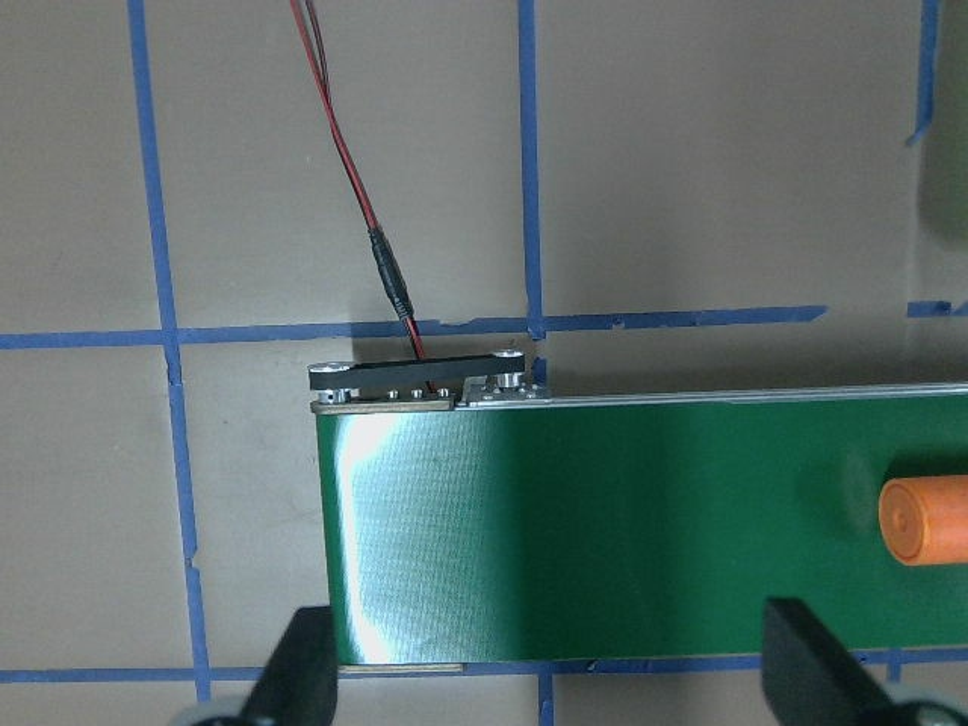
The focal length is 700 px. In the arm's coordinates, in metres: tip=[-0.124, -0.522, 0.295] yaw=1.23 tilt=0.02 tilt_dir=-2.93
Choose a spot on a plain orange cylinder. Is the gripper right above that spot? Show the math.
Plain orange cylinder: pixel (923, 510)
Where the gripper would land: (517, 428)
Gap right in the picture: about 0.209 m
Gap up in the picture: about -0.043 m
Picture right, in the arm's axes = (cos(yaw), sin(yaw)) = (cos(1.23), sin(1.23)) = (0.334, 0.942)
Picture up, in the arm's axes = (-sin(yaw), cos(yaw)) = (-0.942, 0.334)
Move = gap right * picture right + gap up * picture up = 0.209 * (0.334, 0.942) + (-0.043) * (-0.942, 0.334) = (0.110, 0.183) m
Goal = tip + move = (-0.124, -0.522) + (0.110, 0.183) = (-0.014, -0.339) m
Length of the move = sqrt(0.110^2 + 0.183^2) = 0.214 m
Lined up (within 0.02 m)? 0.214 >= 0.02, so no
